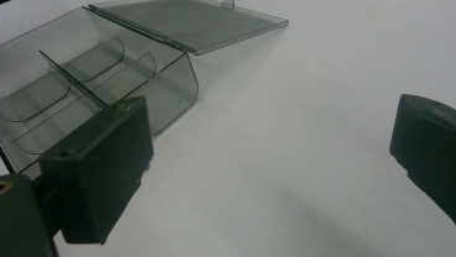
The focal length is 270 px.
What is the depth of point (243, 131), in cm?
19.3
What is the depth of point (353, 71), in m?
0.22
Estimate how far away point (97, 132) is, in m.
0.07
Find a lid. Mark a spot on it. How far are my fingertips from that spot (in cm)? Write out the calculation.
Where the fingertips would meet: pixel (273, 124), depth ≈ 11.2 cm
Lid: pixel (199, 25), depth ≈ 30.7 cm
Forward = object depth - fingertip depth = 30.7 - 11.2 = 19.5 cm
Right of the fingertips ≈ -7.0 cm
Down from the fingertips ≈ -10.2 cm
Distance = √(forward² + right² + down²) = √(19.5² + (-7.0)² + (-10.2)²) = 23.1 cm
